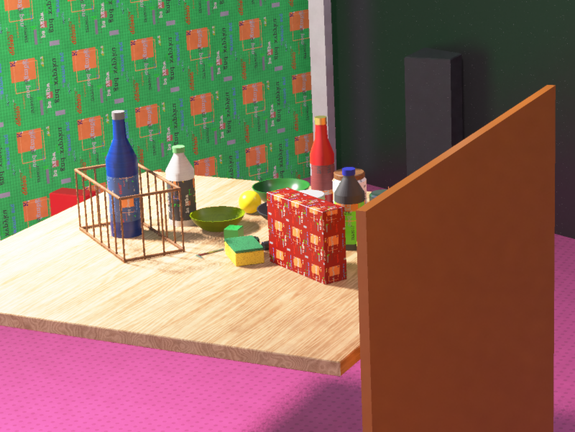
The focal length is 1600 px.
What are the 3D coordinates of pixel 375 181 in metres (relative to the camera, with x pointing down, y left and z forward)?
(-0.155, -0.393, 7.140)

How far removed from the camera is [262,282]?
346.6cm

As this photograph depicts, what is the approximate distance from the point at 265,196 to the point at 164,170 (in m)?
2.858

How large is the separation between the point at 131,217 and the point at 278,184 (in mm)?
470

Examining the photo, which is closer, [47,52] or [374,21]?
[47,52]

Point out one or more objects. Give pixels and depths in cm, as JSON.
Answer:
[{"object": "bottle", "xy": [185, 180], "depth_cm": 386.3}, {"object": "block", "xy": [233, 231], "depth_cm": 373.1}]

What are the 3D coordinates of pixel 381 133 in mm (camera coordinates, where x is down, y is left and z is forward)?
(-362, -413, 7042)

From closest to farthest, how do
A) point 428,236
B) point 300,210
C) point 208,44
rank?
1. point 428,236
2. point 300,210
3. point 208,44

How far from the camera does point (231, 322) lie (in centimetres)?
323.8

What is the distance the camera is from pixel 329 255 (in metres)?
3.422

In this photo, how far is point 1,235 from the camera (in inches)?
250.21

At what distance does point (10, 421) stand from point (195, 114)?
7.702ft

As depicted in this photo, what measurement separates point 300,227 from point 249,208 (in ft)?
1.638

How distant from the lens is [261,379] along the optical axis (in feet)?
16.523

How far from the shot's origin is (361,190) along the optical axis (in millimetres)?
3638

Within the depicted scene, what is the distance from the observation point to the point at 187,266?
3.598 m

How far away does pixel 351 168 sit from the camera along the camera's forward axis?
3634 mm

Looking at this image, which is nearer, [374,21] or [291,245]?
[291,245]
